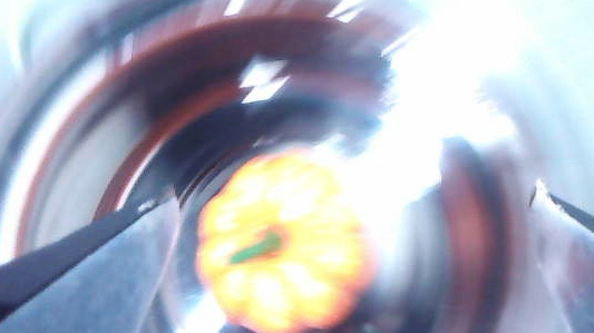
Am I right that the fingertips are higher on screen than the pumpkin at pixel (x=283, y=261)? yes
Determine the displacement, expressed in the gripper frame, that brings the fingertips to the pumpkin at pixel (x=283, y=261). left 3.2 cm, then down 7.6 cm, then forward 7.1 cm
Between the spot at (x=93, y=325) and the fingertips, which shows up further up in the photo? the fingertips
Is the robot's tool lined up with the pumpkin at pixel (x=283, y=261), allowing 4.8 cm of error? no
